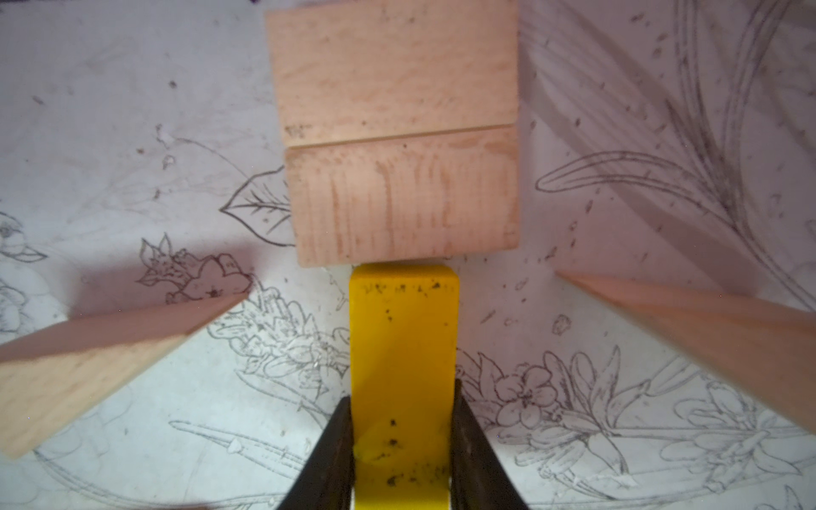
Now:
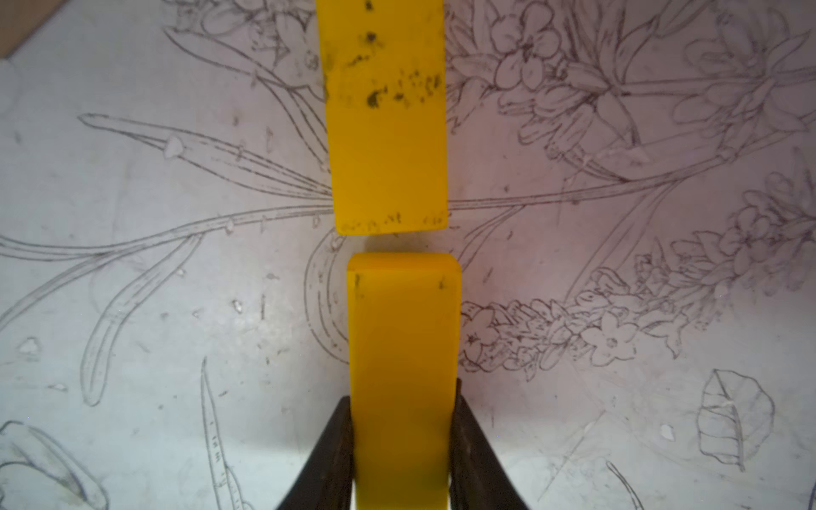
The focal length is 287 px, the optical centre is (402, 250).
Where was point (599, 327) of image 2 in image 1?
out of view
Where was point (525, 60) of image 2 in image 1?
[524, 406]
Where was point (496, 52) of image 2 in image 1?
[499, 400]
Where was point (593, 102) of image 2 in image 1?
[585, 439]
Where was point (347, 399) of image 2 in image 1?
on the gripper
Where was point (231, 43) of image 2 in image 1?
[285, 384]
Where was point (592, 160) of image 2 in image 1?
[581, 481]
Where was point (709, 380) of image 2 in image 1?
out of view
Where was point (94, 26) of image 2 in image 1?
[186, 369]
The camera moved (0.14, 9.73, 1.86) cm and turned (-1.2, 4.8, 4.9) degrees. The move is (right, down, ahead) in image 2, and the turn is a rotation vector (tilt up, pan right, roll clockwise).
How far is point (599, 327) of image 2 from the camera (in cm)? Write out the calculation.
Same point in image 1: out of view, so can't triangulate
Depth ≈ 10.3 cm
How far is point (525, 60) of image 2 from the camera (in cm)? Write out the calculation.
Same point in image 1: (524, 406)
Lens distortion: small, but non-square pixels can throw off triangulation
Depth ≈ 8.5 cm
